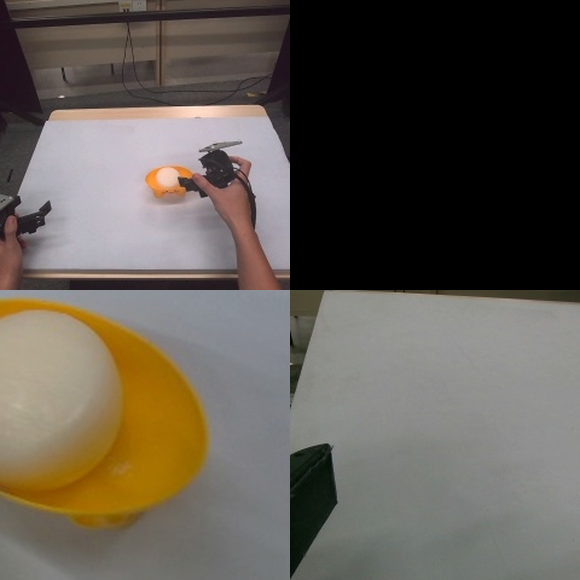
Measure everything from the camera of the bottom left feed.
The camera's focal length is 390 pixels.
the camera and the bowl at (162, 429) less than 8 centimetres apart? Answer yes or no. no
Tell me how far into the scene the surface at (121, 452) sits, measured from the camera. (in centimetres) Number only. 16
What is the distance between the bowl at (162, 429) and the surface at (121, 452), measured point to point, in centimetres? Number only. 2
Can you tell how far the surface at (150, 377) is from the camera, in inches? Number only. 6
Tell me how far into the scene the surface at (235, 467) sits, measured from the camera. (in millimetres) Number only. 178
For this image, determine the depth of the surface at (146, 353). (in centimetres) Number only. 16
